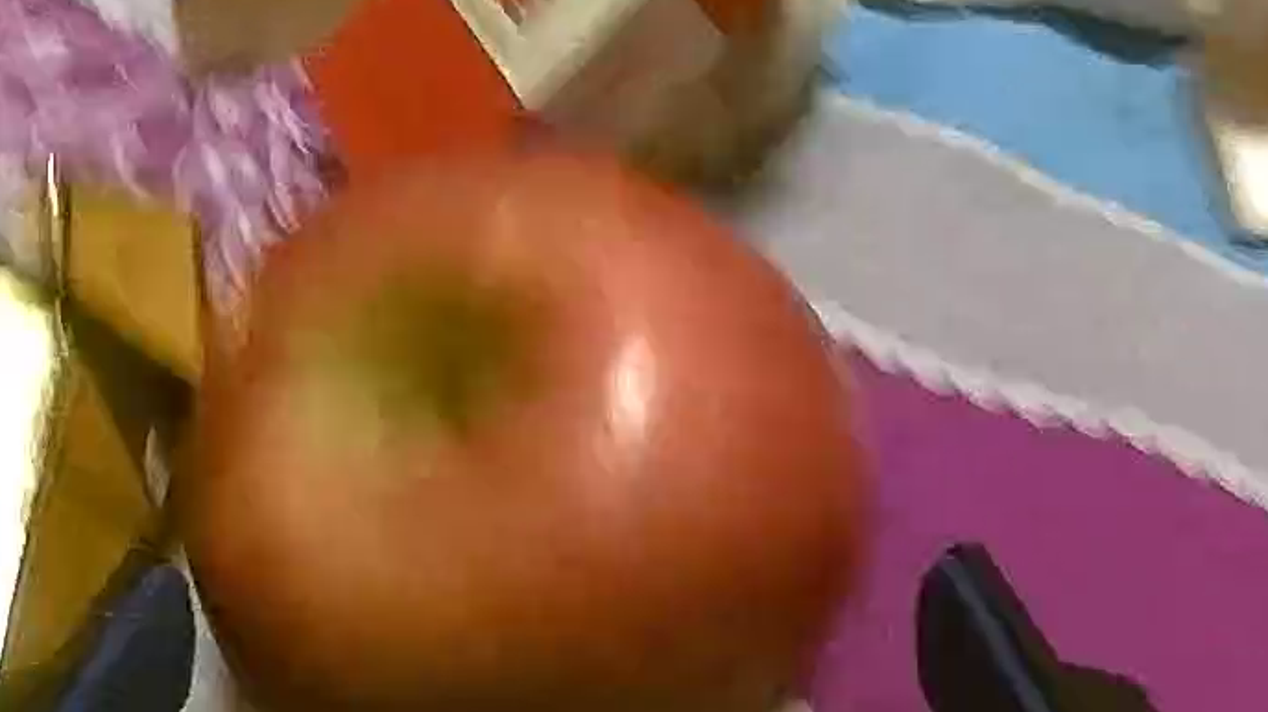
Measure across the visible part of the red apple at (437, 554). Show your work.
True size ≈ 7.4 cm
Endpoints: (245, 698), (793, 288)
Size in the image = √((793 − 245)² + (698 − 288)²) = 684 px
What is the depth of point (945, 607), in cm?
10.4
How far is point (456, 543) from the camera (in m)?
0.10
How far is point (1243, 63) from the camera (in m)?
0.20
